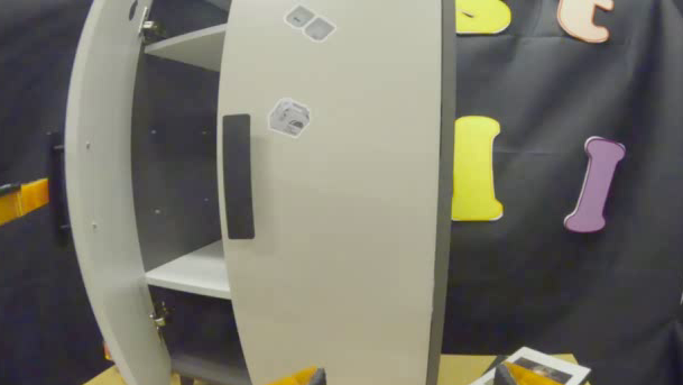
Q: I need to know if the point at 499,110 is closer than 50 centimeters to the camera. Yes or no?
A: no
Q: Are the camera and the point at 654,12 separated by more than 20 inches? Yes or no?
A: yes
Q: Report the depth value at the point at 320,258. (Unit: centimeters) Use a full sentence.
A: The point at 320,258 lies at roughly 40.3 centimeters from the camera.
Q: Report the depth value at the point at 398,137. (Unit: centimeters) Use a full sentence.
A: Relative to the camera, the point at 398,137 sits at a depth of 38.5 centimeters.
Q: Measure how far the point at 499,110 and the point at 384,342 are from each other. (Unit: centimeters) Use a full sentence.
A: The point at 384,342 lies at a distance from the point at 499,110 of about 73.7 centimeters.
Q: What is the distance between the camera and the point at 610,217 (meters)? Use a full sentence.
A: In camera coordinates, the point at 610,217 has a depth of 0.774 meters.
